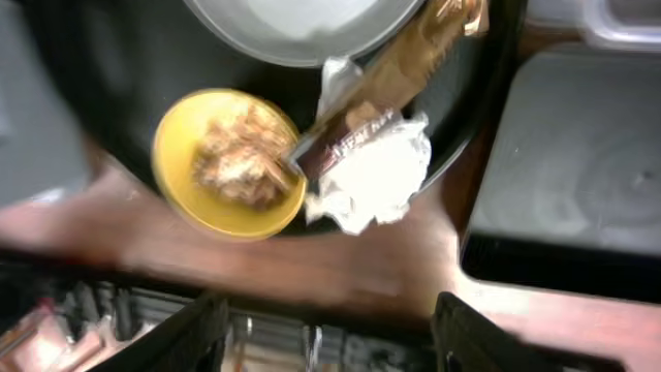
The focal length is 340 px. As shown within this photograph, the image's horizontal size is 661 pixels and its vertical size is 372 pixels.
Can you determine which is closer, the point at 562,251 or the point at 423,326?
the point at 562,251

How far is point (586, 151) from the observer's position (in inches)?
10.23

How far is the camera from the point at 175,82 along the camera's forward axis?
0.281 m

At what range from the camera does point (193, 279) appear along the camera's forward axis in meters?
0.383

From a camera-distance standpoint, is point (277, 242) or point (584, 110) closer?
point (584, 110)

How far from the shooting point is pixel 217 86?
0.911 feet

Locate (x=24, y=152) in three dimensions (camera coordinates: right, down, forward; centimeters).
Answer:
(-24.8, -2.6, 27.2)

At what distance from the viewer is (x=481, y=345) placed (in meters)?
0.066

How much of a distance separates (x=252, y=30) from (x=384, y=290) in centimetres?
27.4

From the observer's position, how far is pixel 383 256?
332 millimetres

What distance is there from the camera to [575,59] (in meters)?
0.230

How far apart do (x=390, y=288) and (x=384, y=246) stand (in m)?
0.054

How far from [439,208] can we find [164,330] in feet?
0.881

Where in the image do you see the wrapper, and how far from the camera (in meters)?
[387,88], 0.223 meters

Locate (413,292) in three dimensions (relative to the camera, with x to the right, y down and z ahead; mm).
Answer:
(89, 112, 347)

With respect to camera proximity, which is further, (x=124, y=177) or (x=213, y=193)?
(x=124, y=177)

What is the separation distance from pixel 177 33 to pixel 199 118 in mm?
70

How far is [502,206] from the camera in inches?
11.44
